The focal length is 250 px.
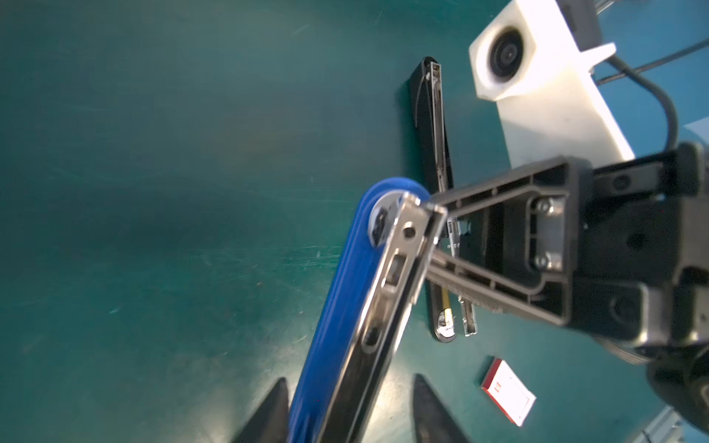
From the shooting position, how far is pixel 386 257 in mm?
90

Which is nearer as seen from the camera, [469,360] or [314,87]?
[314,87]

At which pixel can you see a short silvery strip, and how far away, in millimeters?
(470,318), 273 millimeters

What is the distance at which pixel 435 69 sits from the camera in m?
0.267

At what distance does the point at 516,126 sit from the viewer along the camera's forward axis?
0.397ft

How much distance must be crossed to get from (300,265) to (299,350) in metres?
0.069

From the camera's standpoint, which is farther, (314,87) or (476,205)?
(314,87)

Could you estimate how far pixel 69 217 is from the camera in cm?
16.5

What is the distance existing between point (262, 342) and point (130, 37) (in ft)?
0.786

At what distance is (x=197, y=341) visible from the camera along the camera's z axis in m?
0.188

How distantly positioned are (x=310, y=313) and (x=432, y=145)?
0.200 m

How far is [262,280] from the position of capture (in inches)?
8.23

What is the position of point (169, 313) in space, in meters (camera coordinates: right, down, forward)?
(-0.132, 0.049, 0.183)

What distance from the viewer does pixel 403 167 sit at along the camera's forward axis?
27.5 cm

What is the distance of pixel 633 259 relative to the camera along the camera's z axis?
0.288 feet

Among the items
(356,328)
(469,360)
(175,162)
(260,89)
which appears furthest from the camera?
(469,360)

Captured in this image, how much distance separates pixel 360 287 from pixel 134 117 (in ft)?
0.690

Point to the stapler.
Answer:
(345, 306)

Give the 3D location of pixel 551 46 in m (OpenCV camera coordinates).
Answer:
(0.080, -0.073, 0.099)
